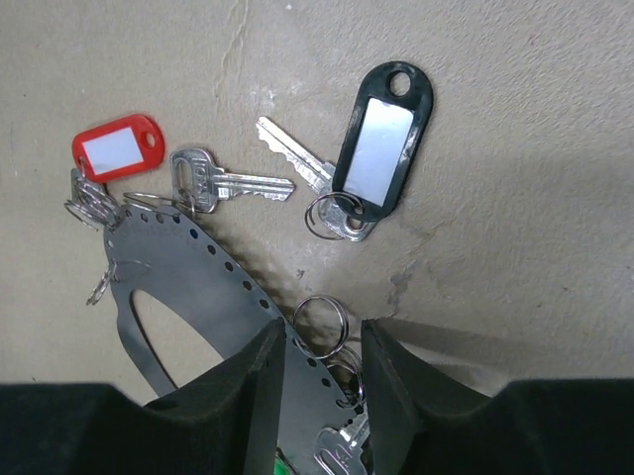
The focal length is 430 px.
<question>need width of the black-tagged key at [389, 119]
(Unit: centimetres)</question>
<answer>Maybe 2.2 cm.</answer>
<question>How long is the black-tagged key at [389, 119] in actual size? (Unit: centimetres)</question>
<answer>4.8 cm end to end.</answer>
